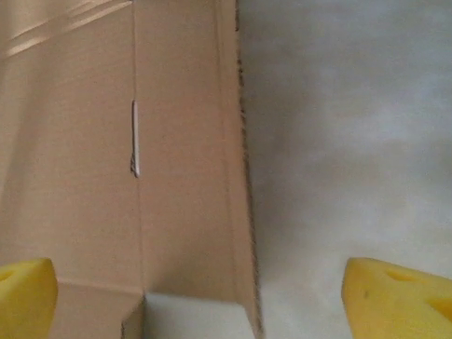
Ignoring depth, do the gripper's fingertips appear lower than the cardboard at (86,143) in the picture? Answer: Yes
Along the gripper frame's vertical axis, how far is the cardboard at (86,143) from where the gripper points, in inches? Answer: 0.9in down
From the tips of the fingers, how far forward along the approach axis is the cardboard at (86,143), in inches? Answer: Around 4.7in
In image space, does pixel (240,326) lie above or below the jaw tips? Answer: Below
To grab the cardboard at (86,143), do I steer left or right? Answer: Left
